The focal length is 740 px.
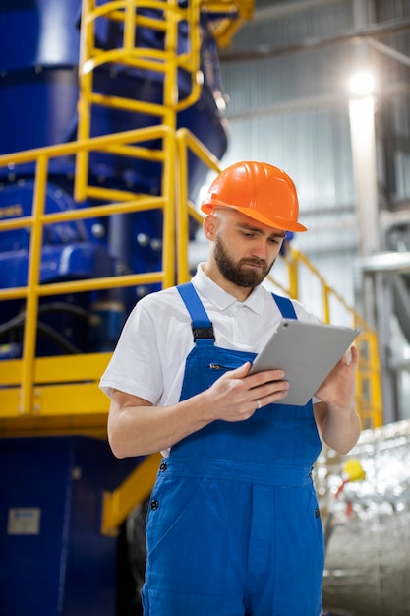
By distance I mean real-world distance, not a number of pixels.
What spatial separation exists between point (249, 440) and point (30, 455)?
2560 mm

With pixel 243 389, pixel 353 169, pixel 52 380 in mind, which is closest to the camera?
pixel 243 389

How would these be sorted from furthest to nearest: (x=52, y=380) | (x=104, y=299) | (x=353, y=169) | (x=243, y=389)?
(x=353, y=169) > (x=104, y=299) > (x=52, y=380) > (x=243, y=389)

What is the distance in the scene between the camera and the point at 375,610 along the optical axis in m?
3.48

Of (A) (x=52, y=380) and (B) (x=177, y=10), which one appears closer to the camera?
(A) (x=52, y=380)

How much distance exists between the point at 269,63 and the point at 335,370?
16131 millimetres

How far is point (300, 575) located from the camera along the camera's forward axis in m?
1.92

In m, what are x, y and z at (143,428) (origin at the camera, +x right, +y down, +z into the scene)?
(-0.16, 0.32, 1.96)

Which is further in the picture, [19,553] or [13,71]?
[13,71]

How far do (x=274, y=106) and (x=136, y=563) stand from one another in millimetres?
12989

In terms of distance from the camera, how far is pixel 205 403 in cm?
186

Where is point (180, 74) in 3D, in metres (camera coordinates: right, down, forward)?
(-0.17, -1.66, 5.27)

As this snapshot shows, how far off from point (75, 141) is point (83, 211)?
118cm

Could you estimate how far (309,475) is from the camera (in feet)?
6.91

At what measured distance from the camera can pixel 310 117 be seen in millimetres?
16719

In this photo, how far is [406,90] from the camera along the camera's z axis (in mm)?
15570

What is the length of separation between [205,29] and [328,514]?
4.03 metres

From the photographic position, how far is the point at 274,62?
1708cm

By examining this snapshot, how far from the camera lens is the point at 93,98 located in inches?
194

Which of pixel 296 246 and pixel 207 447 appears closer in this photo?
pixel 207 447

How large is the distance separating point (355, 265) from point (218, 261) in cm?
1202

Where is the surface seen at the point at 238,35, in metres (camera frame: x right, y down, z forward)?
(0.80, -6.51, 17.78)

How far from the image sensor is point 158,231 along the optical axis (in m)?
5.22
